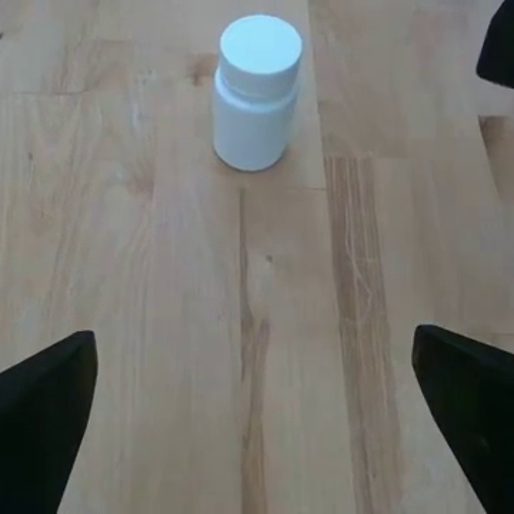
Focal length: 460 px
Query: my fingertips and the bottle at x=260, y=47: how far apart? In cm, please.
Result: approximately 14.3 centimeters
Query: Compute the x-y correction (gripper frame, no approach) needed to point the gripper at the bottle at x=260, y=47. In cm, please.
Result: right by 1.1 centimeters, then up by 7.5 centimeters
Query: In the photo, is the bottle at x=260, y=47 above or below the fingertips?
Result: above
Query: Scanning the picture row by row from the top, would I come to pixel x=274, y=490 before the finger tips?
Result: no
